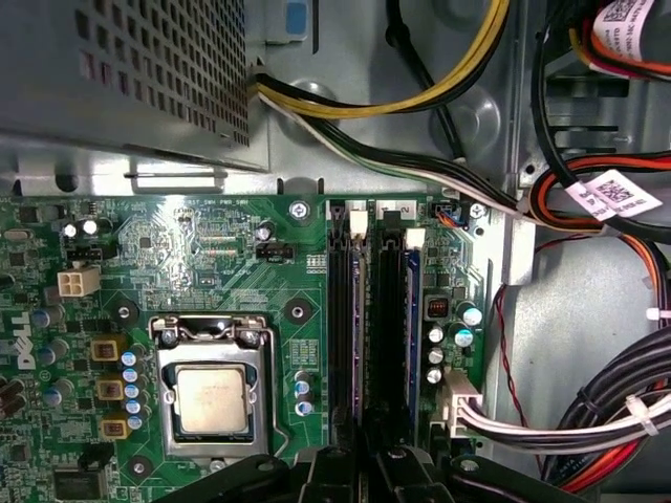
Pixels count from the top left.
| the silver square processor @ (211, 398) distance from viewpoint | 18.0 cm |
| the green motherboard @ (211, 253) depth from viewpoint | 17.5 cm |
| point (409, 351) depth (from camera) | 15.8 cm |
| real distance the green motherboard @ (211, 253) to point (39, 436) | 12.1 cm |
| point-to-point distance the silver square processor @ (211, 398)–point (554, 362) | 16.2 cm |
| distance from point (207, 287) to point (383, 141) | 9.8 cm |
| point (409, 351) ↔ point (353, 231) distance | 5.1 cm |
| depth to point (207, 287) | 17.8 cm |
